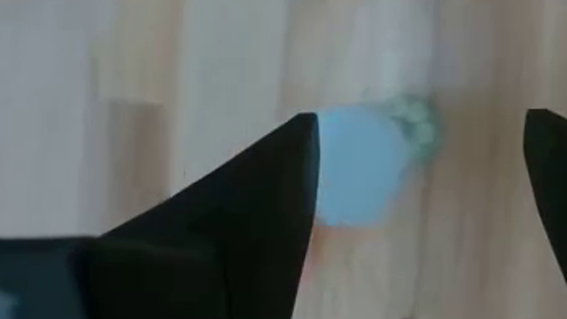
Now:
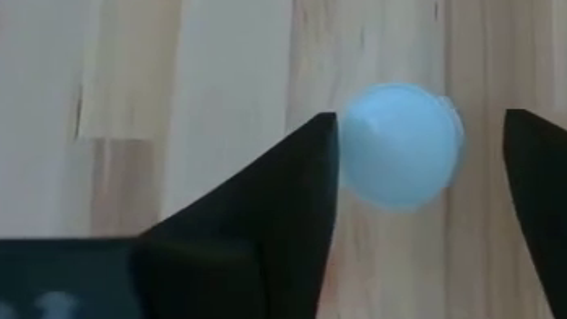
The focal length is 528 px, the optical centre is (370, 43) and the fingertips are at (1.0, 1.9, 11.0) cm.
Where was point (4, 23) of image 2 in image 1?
out of view
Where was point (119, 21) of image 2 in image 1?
out of view
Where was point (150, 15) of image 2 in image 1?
out of view
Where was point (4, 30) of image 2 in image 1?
out of view
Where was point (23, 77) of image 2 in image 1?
[46, 37]
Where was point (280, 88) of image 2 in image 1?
[276, 66]
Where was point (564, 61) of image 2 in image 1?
[553, 54]
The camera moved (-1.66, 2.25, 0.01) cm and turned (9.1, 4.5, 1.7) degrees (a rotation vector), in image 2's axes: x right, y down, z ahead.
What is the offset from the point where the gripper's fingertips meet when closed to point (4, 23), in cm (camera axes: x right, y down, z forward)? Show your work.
Match in image 1: out of view, so can't triangulate
Depth ≈ 21.3 cm
Right of the camera ≈ -15.0 cm
Down from the camera ≈ -0.8 cm
Offset = (right, down, depth) − fingertips = (-15.0, -0.8, 21.3) − (1.0, 1.9, 11.0) = (-16.0, -2.7, 10.3) cm
Between the fingers? no
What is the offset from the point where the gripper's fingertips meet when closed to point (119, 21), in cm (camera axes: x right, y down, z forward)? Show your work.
Match in image 1: out of view, so can't triangulate
Depth ≈ 20.2 cm
Right of the camera = (x − centre x) × depth ÷ focal length = (119 − 370) × 20.2 ÷ 528 = -9.6 cm
Down from the camera = (y − centre y) × depth ÷ focal length = (21 − 43) × 20.2 ÷ 528 = -0.8 cm
Offset = (right, down, depth) − fingertips = (-9.6, -0.8, 20.2) − (1.0, 1.9, 11.0) = (-10.6, -2.7, 9.2) cm
Between the fingers? no
